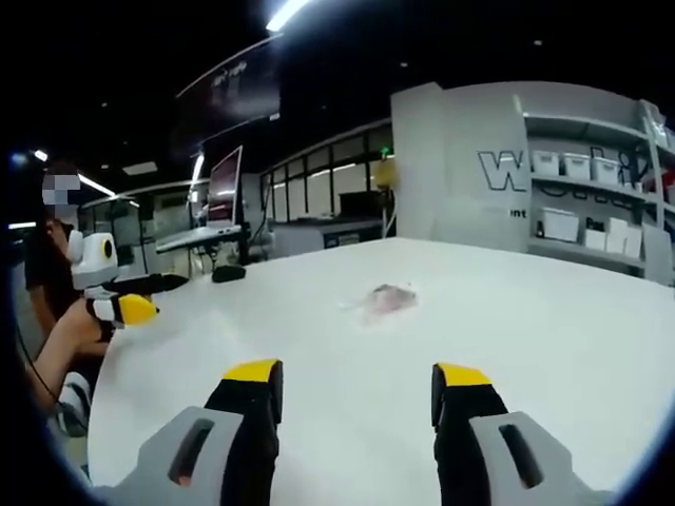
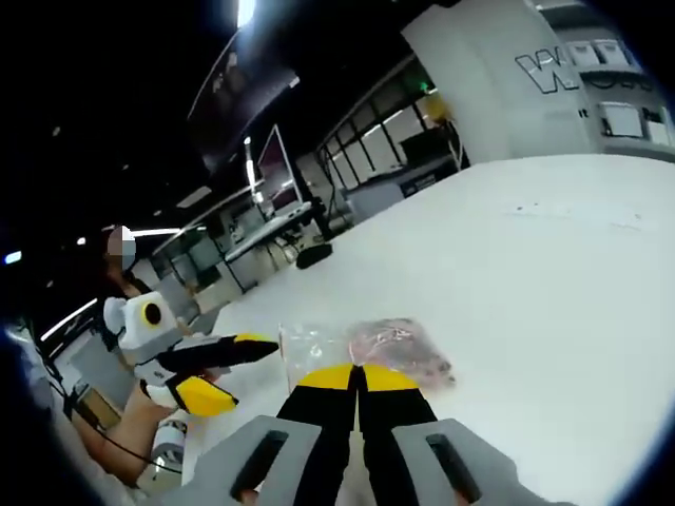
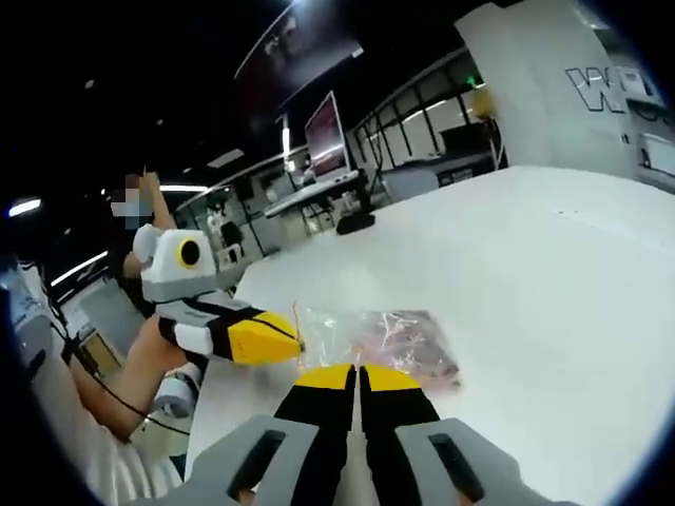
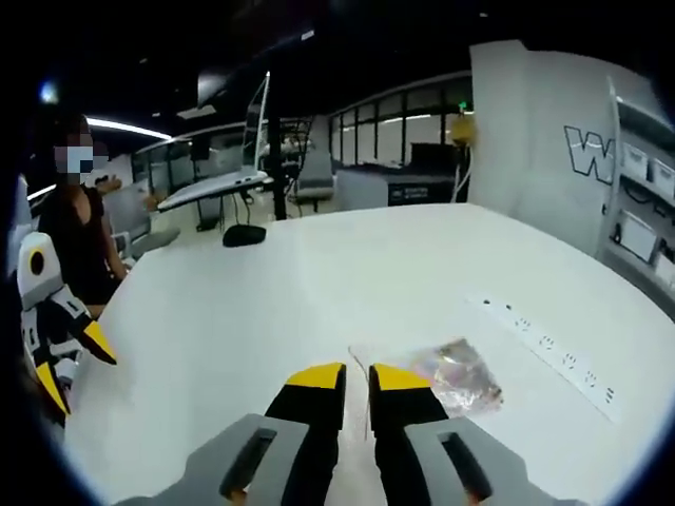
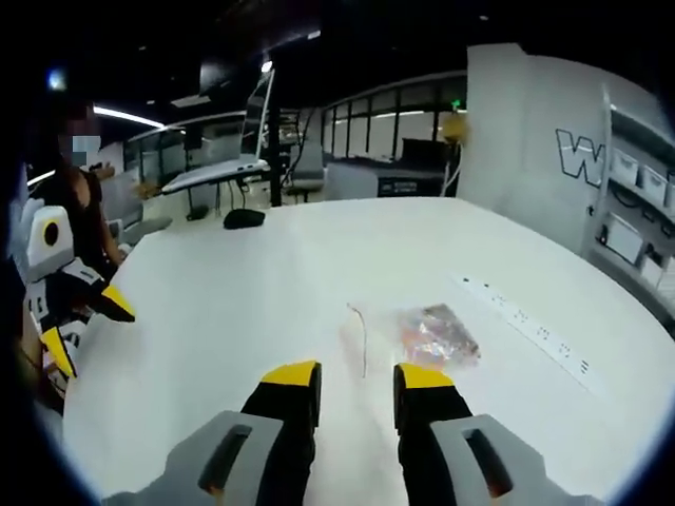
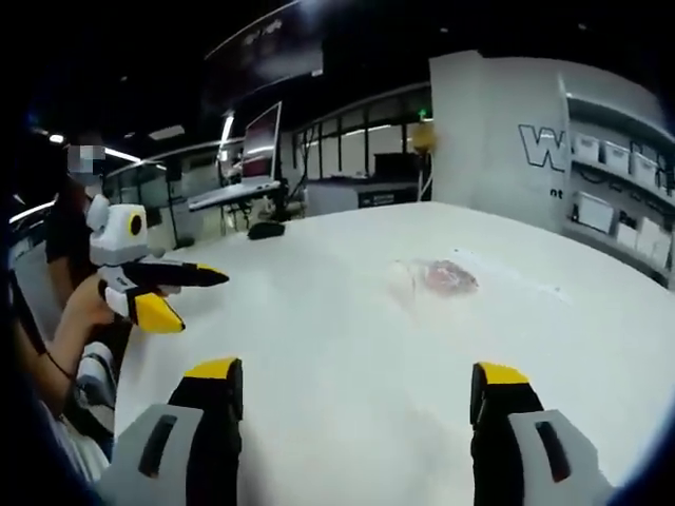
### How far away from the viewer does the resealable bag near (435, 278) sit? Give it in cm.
33 cm, roughly.

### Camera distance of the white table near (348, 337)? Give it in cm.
The camera is 22 cm from the white table near (348, 337).

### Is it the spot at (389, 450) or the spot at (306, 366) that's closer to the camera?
Closer: the spot at (389, 450)

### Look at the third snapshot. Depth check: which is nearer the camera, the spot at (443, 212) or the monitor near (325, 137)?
The spot at (443, 212), it seems.

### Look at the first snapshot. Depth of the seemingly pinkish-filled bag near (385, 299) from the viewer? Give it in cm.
Maybe 39 cm.

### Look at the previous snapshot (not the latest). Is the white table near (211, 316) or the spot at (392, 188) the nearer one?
The white table near (211, 316), it seems.

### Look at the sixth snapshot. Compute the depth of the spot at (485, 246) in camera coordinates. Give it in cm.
It's 47 cm away.

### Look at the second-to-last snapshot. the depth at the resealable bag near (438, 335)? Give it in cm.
21 cm.

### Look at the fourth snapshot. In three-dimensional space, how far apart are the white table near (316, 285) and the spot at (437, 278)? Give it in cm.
Close to 18 cm.

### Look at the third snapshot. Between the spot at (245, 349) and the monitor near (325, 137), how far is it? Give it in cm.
Around 67 cm.

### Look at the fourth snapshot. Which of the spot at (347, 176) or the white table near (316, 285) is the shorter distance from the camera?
It's the white table near (316, 285).

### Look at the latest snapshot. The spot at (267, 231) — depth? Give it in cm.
Somewhere near 54 cm.

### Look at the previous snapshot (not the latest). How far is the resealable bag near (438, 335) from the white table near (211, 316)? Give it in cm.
It comes to 25 cm.

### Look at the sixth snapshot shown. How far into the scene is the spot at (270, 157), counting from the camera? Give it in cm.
The depth is 55 cm.

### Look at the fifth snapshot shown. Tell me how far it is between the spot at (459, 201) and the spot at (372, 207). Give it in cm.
It's about 49 cm.

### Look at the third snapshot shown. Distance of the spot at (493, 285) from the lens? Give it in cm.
I'd say 19 cm.

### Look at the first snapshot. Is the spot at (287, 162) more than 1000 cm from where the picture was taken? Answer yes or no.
No.

